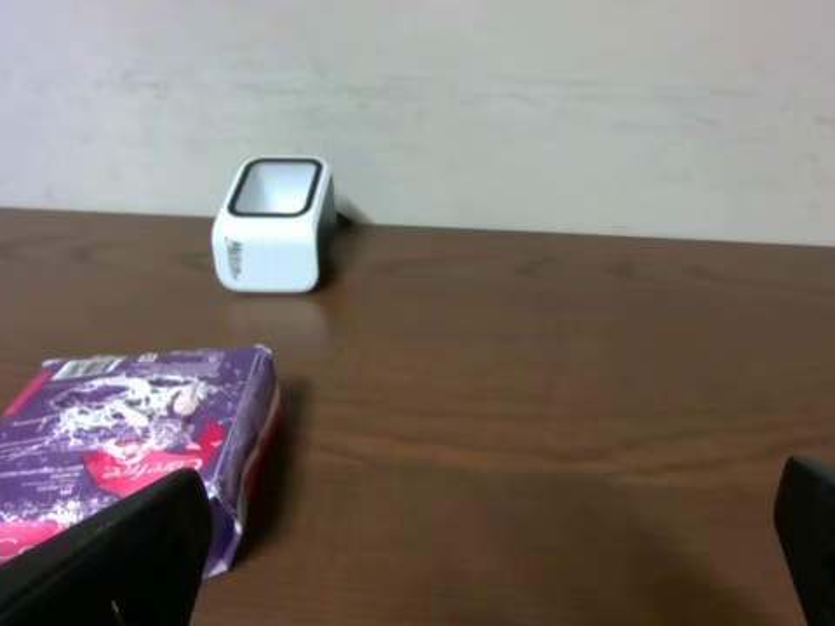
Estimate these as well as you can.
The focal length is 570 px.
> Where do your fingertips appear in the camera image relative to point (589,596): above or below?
above
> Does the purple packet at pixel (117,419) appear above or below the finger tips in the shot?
above
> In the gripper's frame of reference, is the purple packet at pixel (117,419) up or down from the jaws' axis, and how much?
86 millimeters down
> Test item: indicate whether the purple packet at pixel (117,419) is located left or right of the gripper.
left
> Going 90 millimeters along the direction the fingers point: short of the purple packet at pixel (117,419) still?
yes
